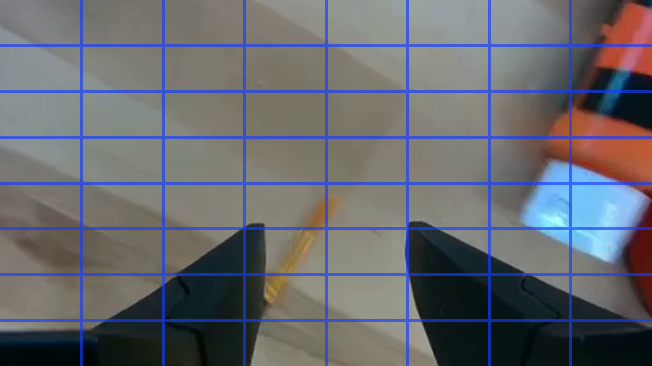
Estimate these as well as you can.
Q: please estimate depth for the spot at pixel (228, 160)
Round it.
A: 13 cm
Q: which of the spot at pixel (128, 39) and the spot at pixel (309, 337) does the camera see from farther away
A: The spot at pixel (309, 337)
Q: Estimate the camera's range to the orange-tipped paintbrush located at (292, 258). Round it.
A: 14 cm
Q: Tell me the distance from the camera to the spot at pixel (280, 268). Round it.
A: 14 cm
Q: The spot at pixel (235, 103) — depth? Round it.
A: 13 cm
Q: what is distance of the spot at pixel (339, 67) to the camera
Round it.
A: 13 cm
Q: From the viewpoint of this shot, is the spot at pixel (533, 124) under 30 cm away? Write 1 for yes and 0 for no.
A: 1
